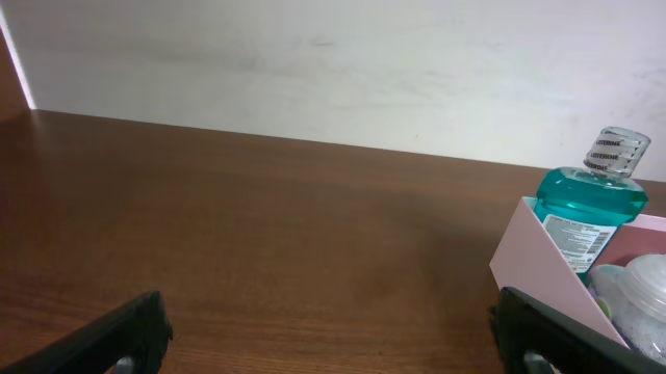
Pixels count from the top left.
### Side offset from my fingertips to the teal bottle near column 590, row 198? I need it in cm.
right by 21.1

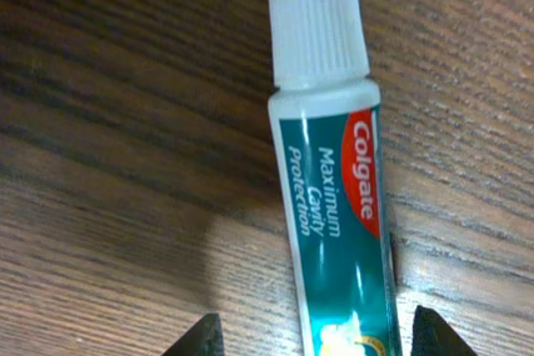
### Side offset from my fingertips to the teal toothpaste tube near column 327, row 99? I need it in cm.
right by 0.4

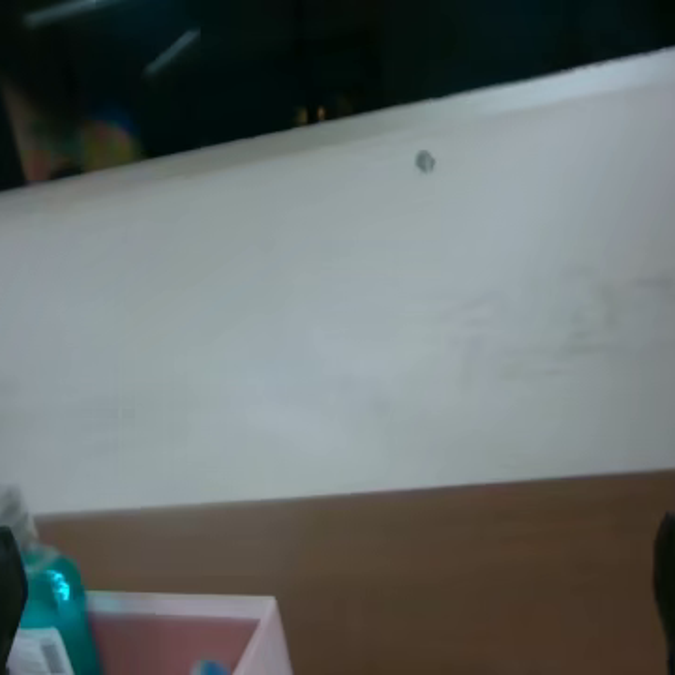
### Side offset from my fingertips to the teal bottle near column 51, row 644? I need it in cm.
left by 15.4

